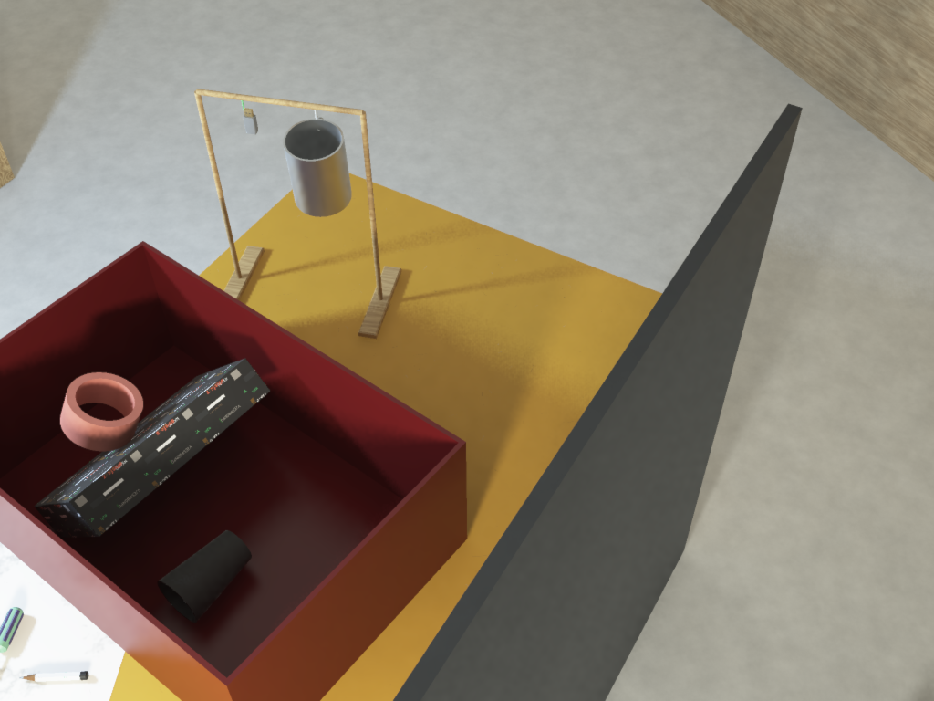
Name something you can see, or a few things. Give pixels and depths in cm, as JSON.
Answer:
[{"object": "USB stick", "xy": [250, 121], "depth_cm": 156.1}, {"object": "mug", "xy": [317, 176], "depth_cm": 151.0}]

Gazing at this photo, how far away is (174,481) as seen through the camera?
1548mm

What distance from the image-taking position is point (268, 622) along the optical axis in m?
1.397

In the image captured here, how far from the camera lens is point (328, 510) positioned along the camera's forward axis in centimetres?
151.3

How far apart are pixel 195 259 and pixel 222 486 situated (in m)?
1.482

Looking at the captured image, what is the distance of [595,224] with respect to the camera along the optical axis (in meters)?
2.989

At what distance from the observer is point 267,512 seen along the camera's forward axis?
4.958 feet

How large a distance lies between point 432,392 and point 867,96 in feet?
7.097

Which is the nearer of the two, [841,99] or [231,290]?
[231,290]

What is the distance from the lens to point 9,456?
154.8cm

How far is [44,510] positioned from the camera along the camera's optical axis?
1445 mm

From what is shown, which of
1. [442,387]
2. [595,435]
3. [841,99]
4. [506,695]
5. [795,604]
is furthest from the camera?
[841,99]

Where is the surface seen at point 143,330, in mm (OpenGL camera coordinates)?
(-497, 30, -1653)

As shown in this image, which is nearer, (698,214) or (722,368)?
(722,368)

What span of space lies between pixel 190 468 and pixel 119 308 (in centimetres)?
26.0

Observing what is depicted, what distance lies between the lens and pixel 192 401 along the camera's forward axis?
142.2cm

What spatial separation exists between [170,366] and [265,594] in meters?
0.451

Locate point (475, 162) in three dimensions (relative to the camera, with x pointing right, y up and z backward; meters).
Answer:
(0.026, 0.557, -3.178)
